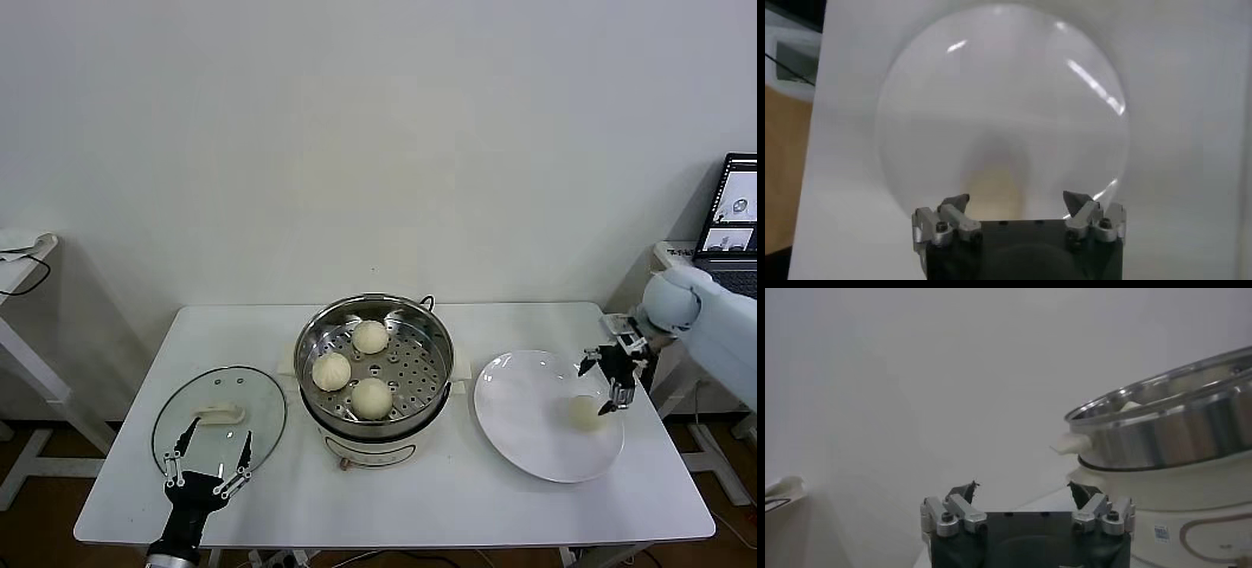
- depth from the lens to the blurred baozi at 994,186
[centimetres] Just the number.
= 33.2
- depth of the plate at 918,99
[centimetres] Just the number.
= 32.1
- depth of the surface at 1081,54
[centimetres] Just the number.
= 33.2
